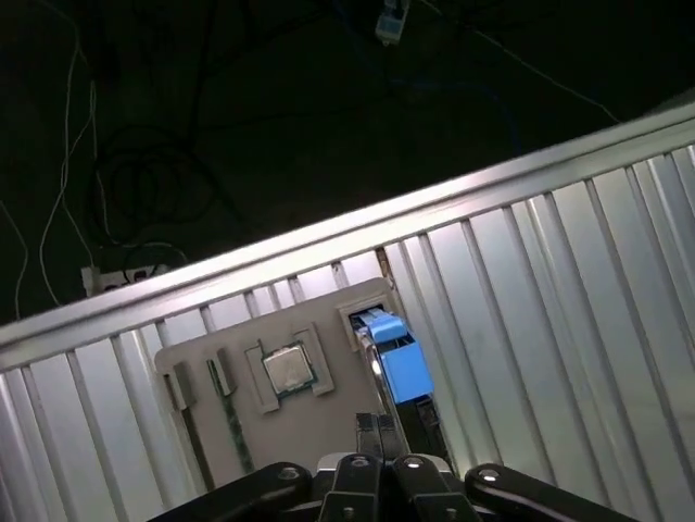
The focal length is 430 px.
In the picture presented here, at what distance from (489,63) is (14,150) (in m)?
1.388

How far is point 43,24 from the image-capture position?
1.209 m

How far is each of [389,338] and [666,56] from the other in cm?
156.9

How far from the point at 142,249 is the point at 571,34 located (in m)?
1.399

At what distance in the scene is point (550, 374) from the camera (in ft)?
1.238

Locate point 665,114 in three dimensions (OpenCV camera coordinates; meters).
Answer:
(0.290, -0.138, 0.387)

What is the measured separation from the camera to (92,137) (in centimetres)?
120.5

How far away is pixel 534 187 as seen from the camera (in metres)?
0.383

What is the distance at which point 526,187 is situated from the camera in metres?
0.383

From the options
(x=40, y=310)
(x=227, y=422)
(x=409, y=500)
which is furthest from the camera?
(x=40, y=310)

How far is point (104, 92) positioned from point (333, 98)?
0.651 m

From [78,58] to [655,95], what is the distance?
1691 millimetres

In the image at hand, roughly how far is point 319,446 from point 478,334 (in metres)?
0.167

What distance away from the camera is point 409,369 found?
0.702 ft

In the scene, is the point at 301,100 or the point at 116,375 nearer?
the point at 116,375

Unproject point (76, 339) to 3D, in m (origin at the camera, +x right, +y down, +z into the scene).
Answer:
(-0.232, 0.063, 0.364)

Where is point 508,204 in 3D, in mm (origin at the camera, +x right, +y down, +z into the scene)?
(144, -55, 382)

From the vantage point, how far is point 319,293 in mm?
372

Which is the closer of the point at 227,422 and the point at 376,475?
the point at 376,475

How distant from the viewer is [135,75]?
120.7cm

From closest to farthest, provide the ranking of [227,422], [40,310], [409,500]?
[409,500] < [227,422] < [40,310]

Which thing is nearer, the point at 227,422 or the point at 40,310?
the point at 227,422

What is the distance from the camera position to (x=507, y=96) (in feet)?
4.104
